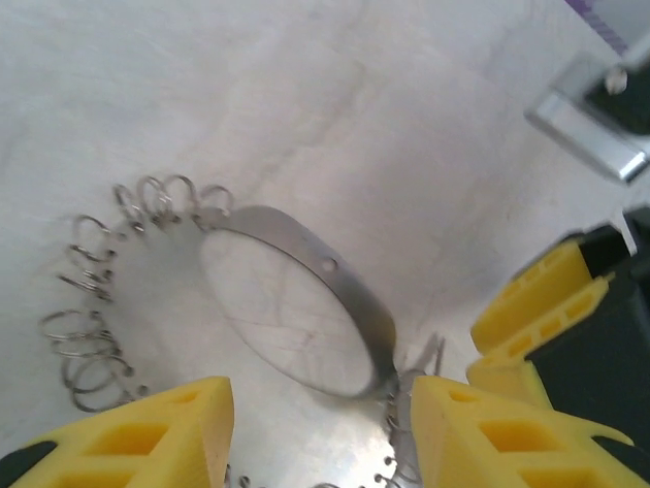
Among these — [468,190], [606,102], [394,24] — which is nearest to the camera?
[606,102]

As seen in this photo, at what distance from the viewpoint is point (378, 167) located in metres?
0.264

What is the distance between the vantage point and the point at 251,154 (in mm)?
235

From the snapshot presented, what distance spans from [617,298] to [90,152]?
0.756 ft

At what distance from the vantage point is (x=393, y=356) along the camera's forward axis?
8.53 inches

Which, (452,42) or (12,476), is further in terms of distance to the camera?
(452,42)

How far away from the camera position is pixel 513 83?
13.93 inches

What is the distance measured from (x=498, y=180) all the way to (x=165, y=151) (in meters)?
0.229

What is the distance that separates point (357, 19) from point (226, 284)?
0.238 meters

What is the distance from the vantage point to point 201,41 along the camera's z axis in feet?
0.833

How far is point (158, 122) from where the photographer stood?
0.222 m

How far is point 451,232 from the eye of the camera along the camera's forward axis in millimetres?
264

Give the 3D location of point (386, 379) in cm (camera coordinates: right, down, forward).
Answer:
(3.2, 7.0, 21.0)

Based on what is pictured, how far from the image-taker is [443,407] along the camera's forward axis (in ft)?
0.243

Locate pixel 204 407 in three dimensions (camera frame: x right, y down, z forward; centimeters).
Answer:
(-2.2, 3.0, 7.5)

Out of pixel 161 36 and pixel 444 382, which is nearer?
pixel 444 382

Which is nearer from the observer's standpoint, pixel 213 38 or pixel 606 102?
pixel 606 102

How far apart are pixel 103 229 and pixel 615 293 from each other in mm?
206

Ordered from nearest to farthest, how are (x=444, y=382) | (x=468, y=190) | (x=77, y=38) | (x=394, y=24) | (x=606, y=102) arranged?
(x=444, y=382), (x=606, y=102), (x=77, y=38), (x=468, y=190), (x=394, y=24)

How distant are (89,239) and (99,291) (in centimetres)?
2.6

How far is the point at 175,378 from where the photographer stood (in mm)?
177

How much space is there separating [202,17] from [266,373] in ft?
0.748

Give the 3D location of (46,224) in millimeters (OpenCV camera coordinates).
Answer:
(-128, -9, 183)
